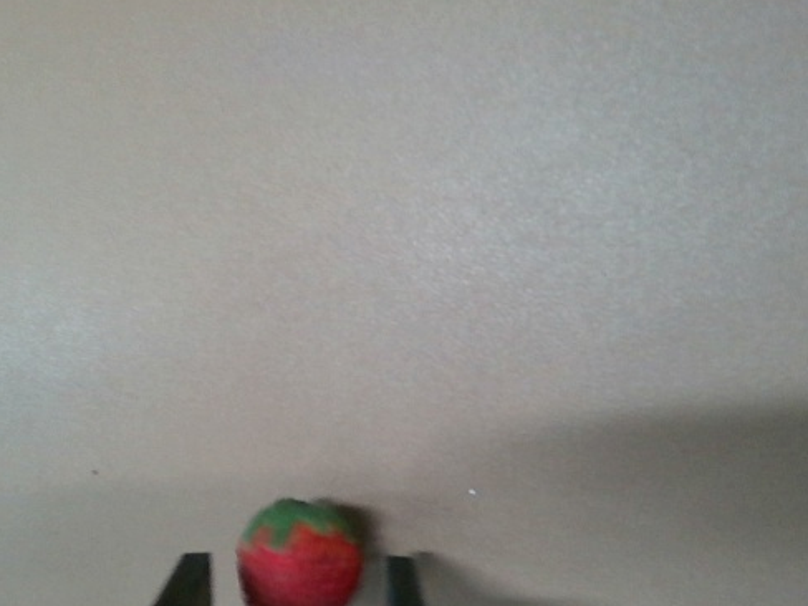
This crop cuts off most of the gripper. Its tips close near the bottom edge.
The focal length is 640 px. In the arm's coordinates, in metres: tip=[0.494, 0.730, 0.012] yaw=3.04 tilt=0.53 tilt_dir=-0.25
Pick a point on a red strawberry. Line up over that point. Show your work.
Red strawberry: at (298, 550)
Spot straight below the gripper: (299, 591)
Gap right in the picture ≈ 0.008 m
Gap up in the picture ≈ 0.016 m
Picture right, in the arm's axes = (cos(yaw), sin(yaw)) = (cos(3.04), sin(3.04)) = (-0.995, 0.101)
Picture up, in the arm's axes = (-sin(yaw), cos(yaw)) = (-0.101, -0.995)
Move = gap right · picture right + gap up · picture up = 0.008 · (-0.995, 0.101) + 0.016 · (-0.101, -0.995) = (-0.010, -0.015) m
Target = tip + move = (0.494, 0.730) + (-0.010, -0.015) = (0.484, 0.715) m
Distance to move = √((-0.010)² + (-0.015)²) = 0.018 m
Lined up before the move (within 0.02 m)? 0.018 < 0.02, so yes
